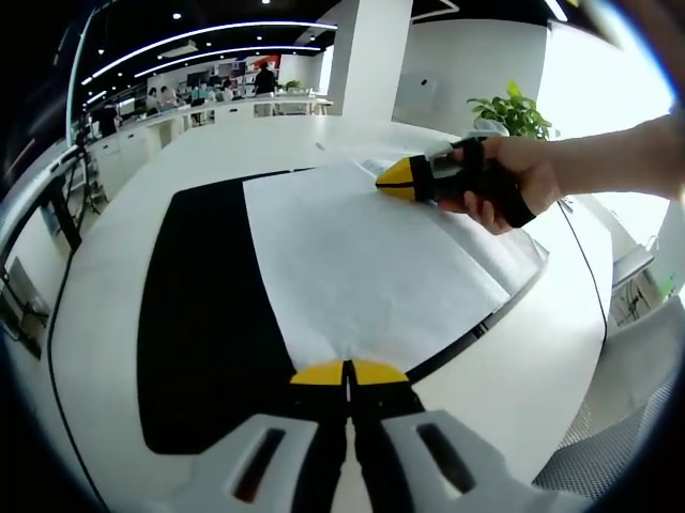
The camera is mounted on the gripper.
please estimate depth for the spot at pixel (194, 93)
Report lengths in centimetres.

327.6 centimetres

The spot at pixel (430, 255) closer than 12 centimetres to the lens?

no

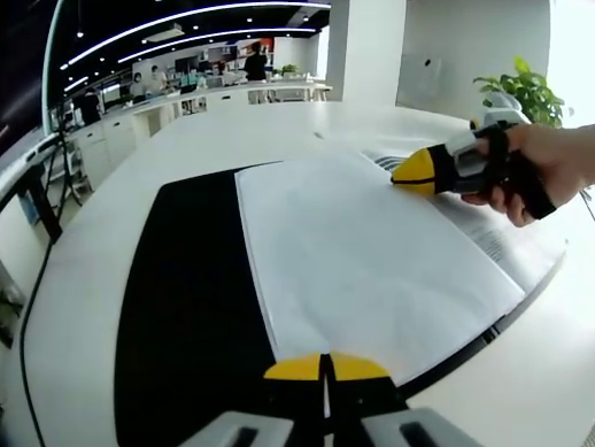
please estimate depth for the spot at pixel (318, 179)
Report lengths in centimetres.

28.3 centimetres

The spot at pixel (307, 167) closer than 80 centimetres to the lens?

yes

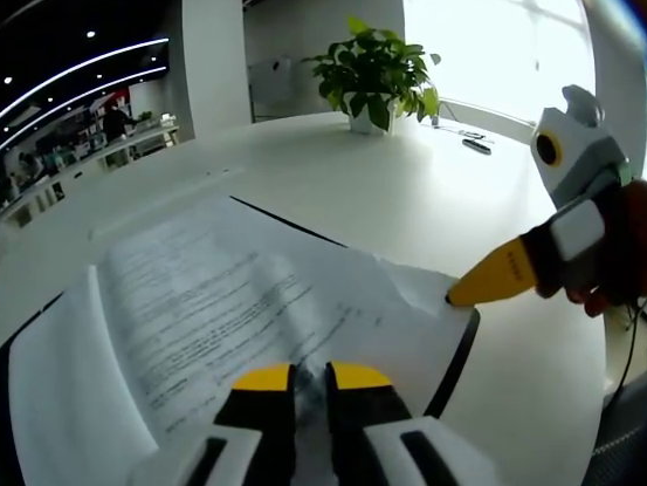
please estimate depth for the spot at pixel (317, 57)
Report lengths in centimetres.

54.5 centimetres

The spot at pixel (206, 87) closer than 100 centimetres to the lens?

no

